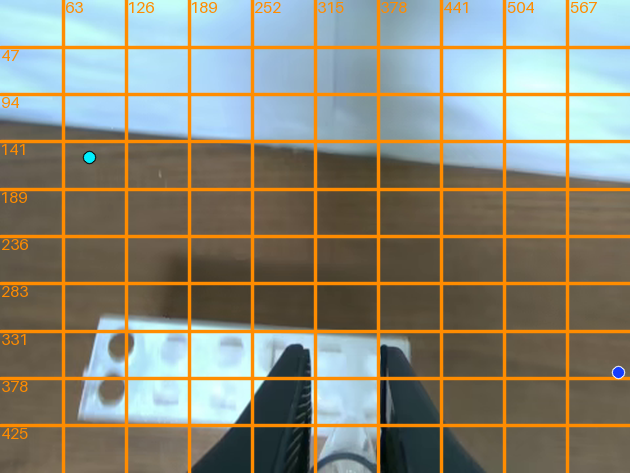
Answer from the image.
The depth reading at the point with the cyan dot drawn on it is 388 millimeters.
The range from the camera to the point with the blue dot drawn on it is 314 millimeters.
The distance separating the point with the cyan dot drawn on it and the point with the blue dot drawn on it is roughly 470 millimeters.
